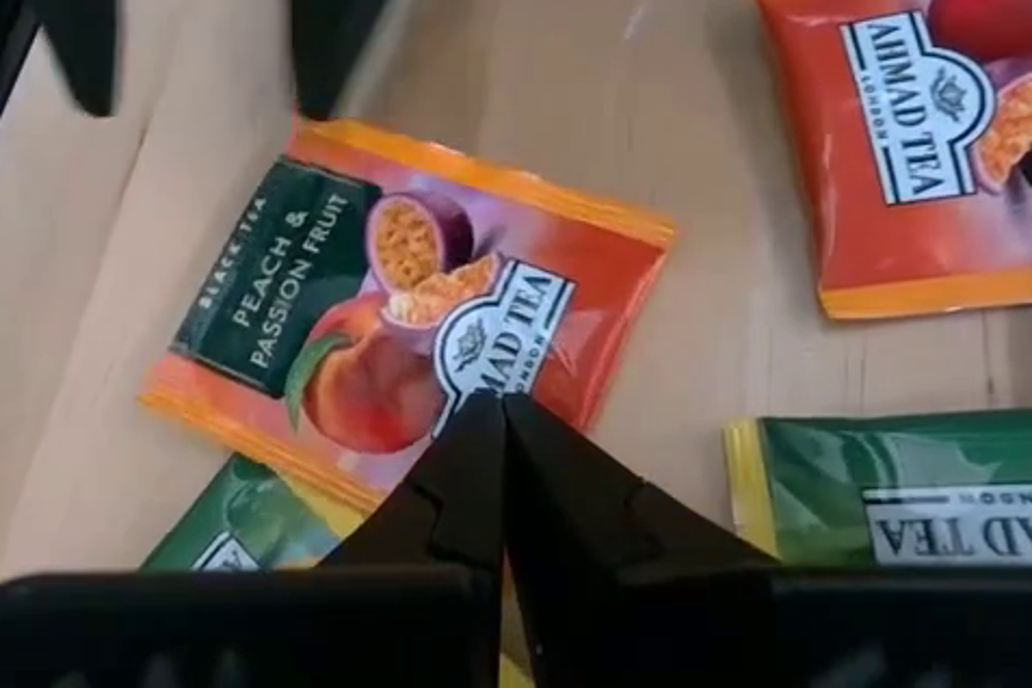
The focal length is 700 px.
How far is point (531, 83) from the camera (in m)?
0.122
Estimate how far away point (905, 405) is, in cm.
9.2
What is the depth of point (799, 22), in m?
0.109
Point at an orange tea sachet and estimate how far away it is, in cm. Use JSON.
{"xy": [427, 278], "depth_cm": 11.3}
